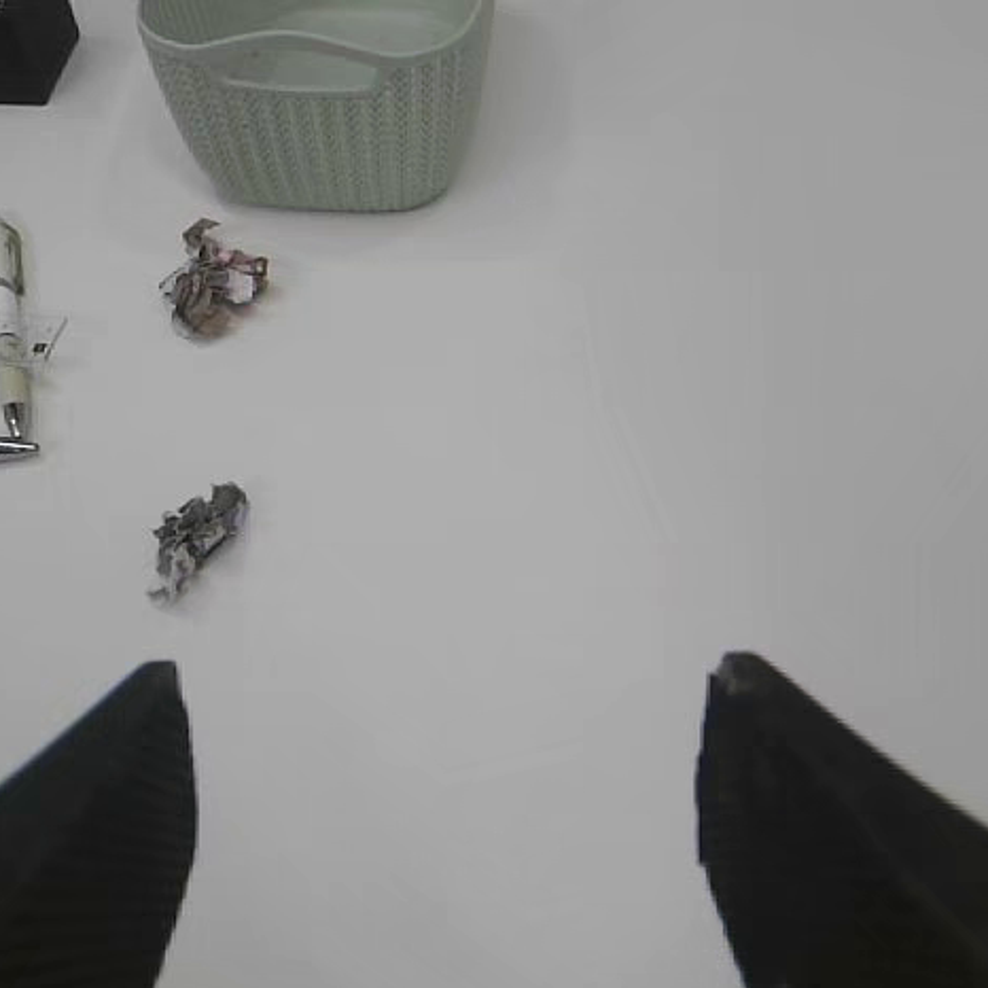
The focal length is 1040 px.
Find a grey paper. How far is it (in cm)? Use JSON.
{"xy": [198, 535], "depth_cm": 38.5}
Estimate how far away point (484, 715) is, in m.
0.36
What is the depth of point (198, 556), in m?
0.39
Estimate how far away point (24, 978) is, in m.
0.07
